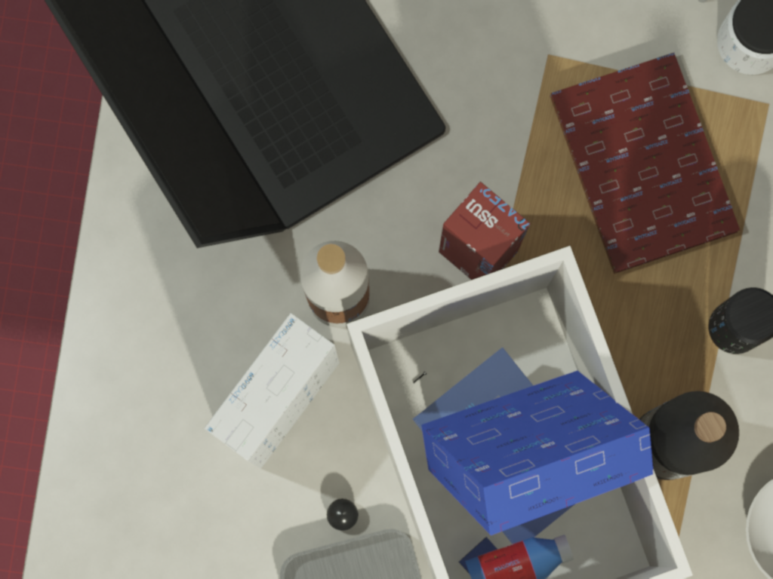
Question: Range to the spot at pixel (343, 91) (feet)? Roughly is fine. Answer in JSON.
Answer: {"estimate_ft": 7}

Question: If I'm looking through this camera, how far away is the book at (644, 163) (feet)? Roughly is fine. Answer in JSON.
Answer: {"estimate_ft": 7}

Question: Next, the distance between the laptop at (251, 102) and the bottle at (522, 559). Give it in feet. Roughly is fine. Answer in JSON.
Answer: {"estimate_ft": 2}

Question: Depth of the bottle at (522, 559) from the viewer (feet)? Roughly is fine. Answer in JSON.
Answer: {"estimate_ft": 7}

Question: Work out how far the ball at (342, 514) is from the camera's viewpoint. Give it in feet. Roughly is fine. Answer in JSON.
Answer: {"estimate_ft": 7}

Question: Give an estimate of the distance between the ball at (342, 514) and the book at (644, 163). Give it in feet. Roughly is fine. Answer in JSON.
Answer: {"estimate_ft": 2}

